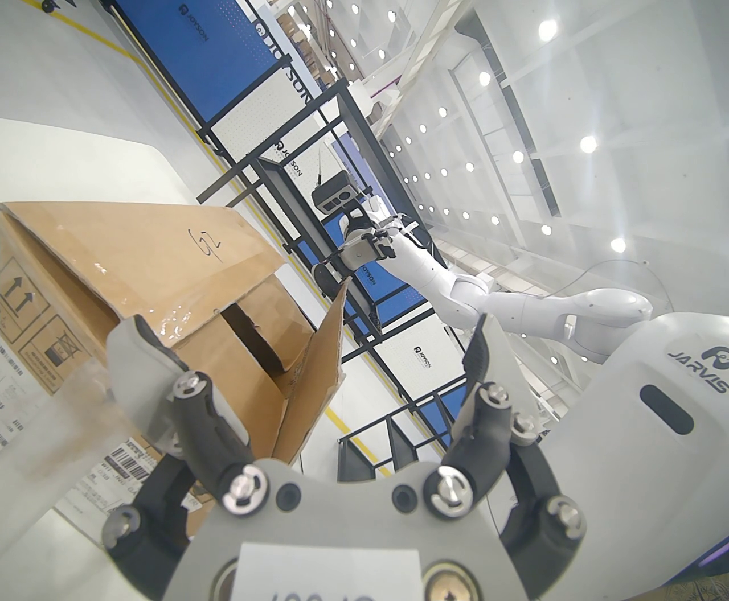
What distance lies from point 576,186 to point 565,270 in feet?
5.115

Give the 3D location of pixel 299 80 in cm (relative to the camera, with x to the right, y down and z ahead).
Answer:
(-45.9, -211.0, 246.6)

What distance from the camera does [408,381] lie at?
383.6 cm

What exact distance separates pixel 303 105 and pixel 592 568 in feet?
10.712

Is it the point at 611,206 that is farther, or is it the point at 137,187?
the point at 611,206

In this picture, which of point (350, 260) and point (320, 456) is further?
point (320, 456)

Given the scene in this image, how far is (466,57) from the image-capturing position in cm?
418.4

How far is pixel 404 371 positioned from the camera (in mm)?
3774

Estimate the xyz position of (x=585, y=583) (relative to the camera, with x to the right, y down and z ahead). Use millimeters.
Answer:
(272, 319, 268)

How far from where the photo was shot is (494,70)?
4.019m

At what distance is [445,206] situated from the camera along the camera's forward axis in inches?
241.58

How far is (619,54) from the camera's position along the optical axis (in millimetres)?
2699

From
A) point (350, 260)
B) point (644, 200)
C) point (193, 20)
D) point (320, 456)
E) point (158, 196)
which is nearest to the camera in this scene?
point (350, 260)

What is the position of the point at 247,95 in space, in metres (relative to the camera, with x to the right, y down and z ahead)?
(-0.959, -2.000, 2.500)

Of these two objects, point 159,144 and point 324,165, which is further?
point 324,165

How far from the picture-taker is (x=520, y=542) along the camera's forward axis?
61 mm

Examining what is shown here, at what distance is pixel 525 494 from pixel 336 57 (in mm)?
6192

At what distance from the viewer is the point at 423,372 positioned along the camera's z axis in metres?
3.774

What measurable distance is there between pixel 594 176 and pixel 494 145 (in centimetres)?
173.6

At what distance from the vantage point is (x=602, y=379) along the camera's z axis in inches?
14.27

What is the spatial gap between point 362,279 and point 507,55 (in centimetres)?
403.3

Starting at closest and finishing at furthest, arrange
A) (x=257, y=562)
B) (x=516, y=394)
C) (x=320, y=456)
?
(x=257, y=562), (x=516, y=394), (x=320, y=456)

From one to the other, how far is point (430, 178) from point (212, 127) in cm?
468.7
